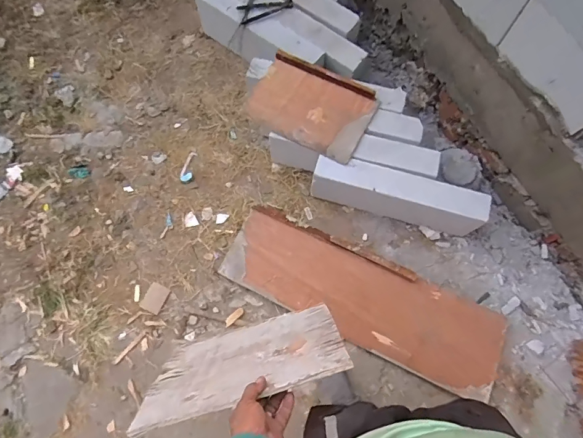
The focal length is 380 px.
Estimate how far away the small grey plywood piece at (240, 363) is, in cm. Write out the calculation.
Edge pixels: (127, 430), (350, 358)
Real size ≈ 45.2 cm
Size in the image = √((350 − 127)² + (430 − 358)²) = 234 px
Distance from the camera = focal length × real size / size in the image = 380 × 45.2 / 234 = 73.4 cm
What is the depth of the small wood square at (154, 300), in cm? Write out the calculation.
Edge pixels: (162, 285), (147, 311)
Real size ≈ 10.8 cm
Size in the image = √((162 − 147)² + (311 − 285)²) = 30 px
Distance from the camera = focal length × real size / size in the image = 380 × 10.8 / 30 = 136.8 cm
